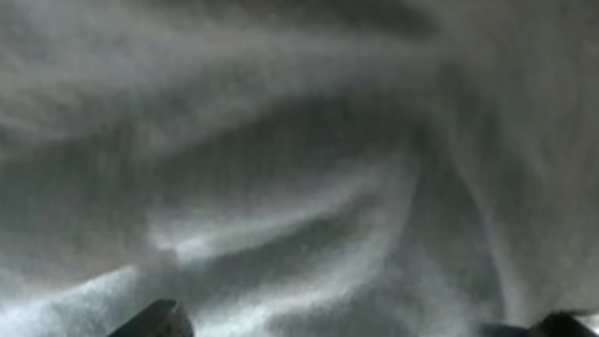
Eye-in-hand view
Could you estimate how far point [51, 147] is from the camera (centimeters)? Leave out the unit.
9.4
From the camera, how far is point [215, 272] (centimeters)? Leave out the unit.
9.6
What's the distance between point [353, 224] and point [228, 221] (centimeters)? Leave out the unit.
1.8
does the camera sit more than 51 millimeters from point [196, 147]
yes
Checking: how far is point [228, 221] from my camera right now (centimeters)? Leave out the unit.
8.9
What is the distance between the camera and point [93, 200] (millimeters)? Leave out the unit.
94
